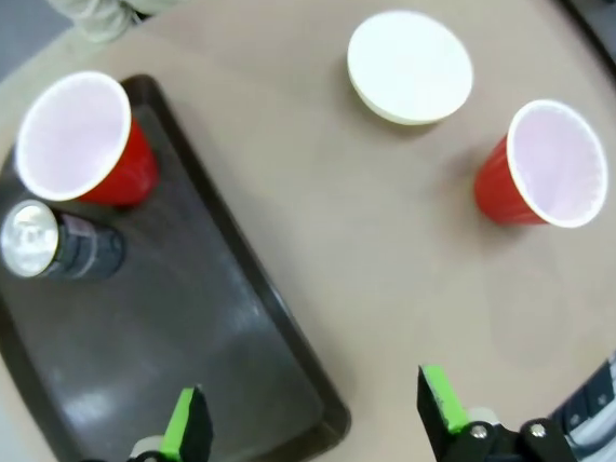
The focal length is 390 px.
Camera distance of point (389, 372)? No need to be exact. approx. 33cm
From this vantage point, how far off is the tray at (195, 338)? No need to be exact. approx. 32cm
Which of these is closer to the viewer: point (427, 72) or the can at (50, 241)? the can at (50, 241)
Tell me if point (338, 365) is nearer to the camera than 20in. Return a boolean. true
